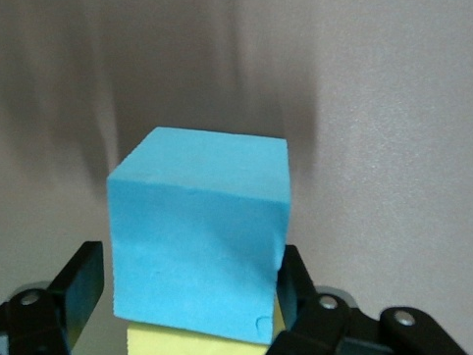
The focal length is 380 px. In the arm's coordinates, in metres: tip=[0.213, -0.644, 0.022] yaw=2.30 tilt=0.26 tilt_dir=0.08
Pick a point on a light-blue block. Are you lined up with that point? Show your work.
Light-blue block: at (198, 198)
Going straight down, the gripper lands at: (190, 270)
Gap right in the image ≈ 0.011 m
Gap up in the image ≈ 0.050 m
Image right, in the arm's axes = (cos(yaw), sin(yaw)) = (cos(2.30), sin(2.30)) = (-0.666, 0.746)
Image up, in the arm's axes = (-sin(yaw), cos(yaw)) = (-0.746, -0.666)
Move = gap right · image right + gap up · image up = 0.011 · (-0.666, 0.746) + 0.050 · (-0.746, -0.666) = (-0.045, -0.025) m
Target = tip + move = (0.213, -0.644) + (-0.045, -0.025) = (0.168, -0.669) m
Distance to move = √((-0.045)² + (-0.025)²) = 0.051 m
Lined up (within 0.02 m)? 0.051 ≥ 0.02, so no
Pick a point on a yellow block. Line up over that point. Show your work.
Yellow block: at (148, 340)
Going straight down, the gripper lands at: (190, 270)
Gap right in the image ≈ -0.010 m
Gap up in the image ≈ -0.011 m
Image right, in the arm's axes = (cos(yaw), sin(yaw)) = (cos(2.30), sin(2.30)) = (-0.666, 0.746)
Image up, in the arm's axes = (-sin(yaw), cos(yaw)) = (-0.746, -0.666)
Move = gap right · image right + gap up · image up = -0.010 · (-0.666, 0.746) + (-0.011) · (-0.746, -0.666) = (0.015, 0.000) m
Target = tip + move = (0.213, -0.644) + (0.015, 0.000) = (0.228, -0.644) m
Distance to move = √(0.015² + 0.000²) = 0.015 m
Lined up to begin with (within 0.02 m)? 0.015 < 0.02, so yes
